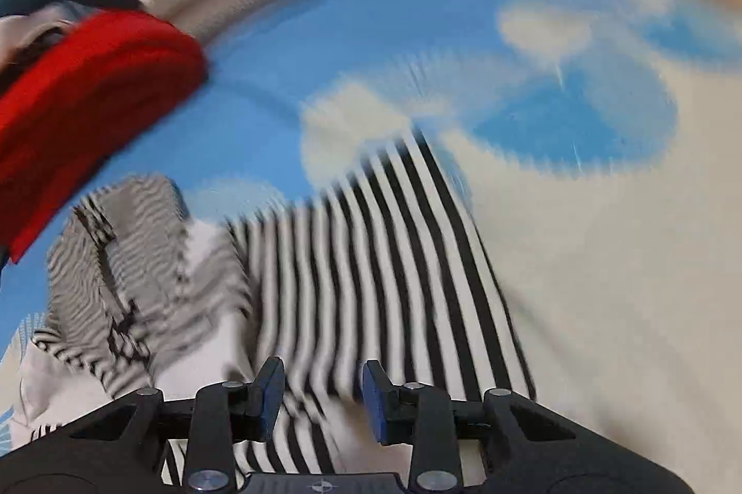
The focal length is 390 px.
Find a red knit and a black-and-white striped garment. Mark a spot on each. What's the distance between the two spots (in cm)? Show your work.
Red knit: pixel (123, 68), depth ≈ 51.0 cm
Black-and-white striped garment: pixel (380, 269), depth ≈ 26.5 cm
Difference in the image plane ≈ 49.7 cm
Depth difference = 51.0 − 26.5 = 24.5 cm
Straight-line distance = √(difference in the image plane² + depth difference²) = √(49.7² + 24.5²) = 55.4 cm
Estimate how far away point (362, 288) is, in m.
0.262
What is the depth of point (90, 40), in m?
0.489
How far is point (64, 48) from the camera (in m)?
0.491
